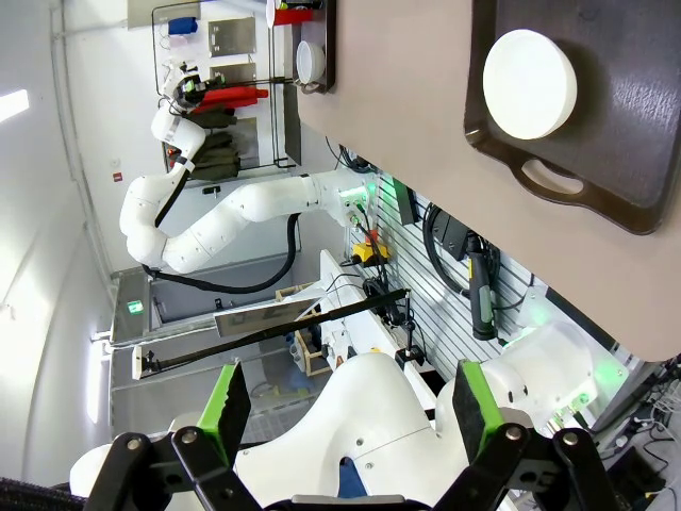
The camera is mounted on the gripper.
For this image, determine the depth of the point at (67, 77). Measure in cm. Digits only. 272.6
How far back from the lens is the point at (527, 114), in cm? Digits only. 33.1
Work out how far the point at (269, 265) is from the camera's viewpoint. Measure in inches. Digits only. 190.0
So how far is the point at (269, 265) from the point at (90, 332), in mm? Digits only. 2339
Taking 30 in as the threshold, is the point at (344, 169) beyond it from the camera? yes
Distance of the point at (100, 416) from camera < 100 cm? no
